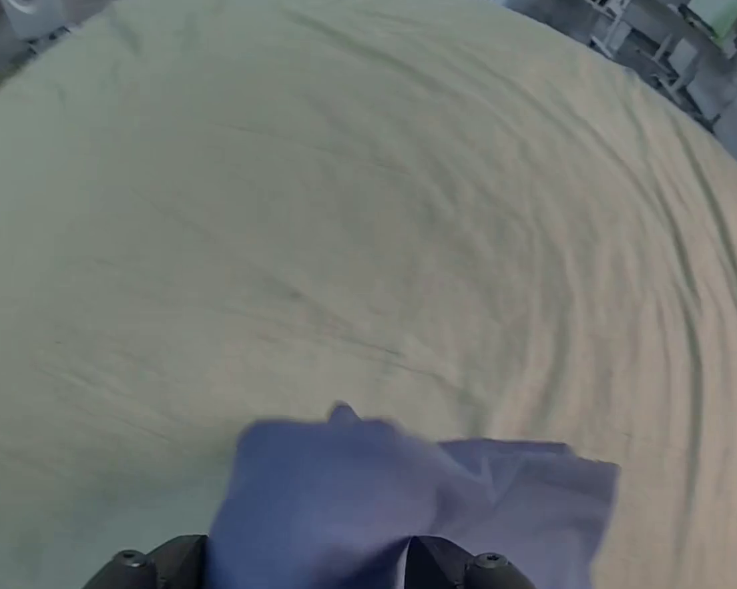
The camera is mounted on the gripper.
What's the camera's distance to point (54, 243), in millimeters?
237 mm.
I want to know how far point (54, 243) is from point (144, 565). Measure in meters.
0.288 m.
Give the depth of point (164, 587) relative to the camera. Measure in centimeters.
6.1 cm.
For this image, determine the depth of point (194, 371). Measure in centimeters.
21.0 cm.
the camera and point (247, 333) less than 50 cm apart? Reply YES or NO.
YES.
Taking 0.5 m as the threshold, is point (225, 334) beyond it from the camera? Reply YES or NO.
NO.
